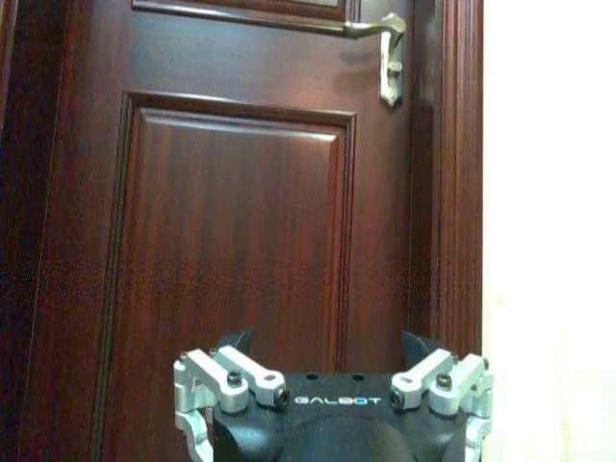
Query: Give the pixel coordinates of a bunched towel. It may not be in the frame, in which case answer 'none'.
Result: none
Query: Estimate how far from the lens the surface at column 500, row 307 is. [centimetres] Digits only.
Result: 50.6
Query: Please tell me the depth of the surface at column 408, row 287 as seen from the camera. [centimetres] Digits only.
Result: 58.5
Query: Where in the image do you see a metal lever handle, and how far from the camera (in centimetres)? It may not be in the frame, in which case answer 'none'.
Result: column 385, row 48, 62.1 centimeters
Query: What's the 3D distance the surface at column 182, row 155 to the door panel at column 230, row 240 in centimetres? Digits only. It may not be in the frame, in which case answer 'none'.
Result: 15.2
